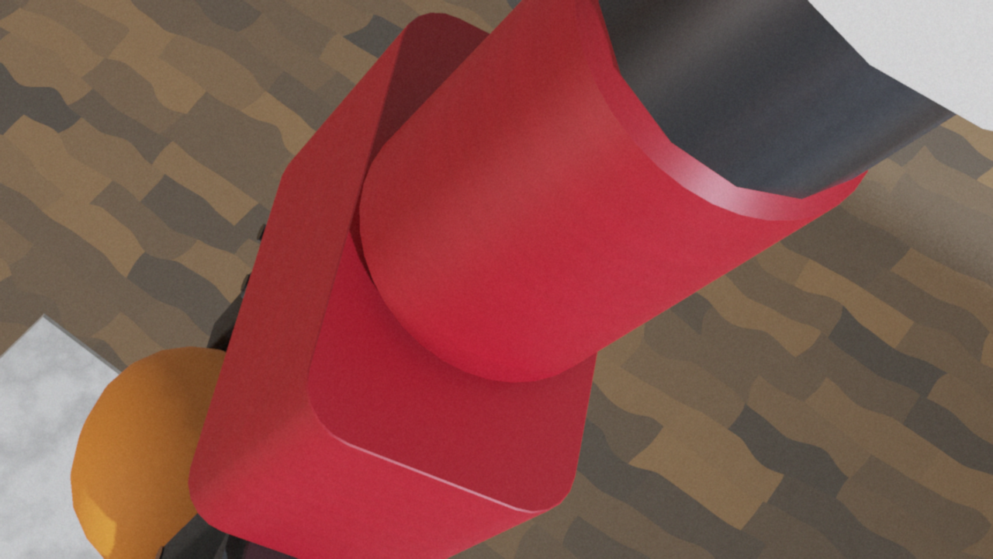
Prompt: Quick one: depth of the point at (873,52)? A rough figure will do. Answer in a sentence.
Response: The distance from the camera to the point at (873,52) is 6 in.

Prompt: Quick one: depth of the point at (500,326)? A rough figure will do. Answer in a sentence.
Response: The distance from the camera to the point at (500,326) is 9 in.

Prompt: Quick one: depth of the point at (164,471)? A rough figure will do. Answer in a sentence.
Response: The distance from the camera to the point at (164,471) is 14 in.

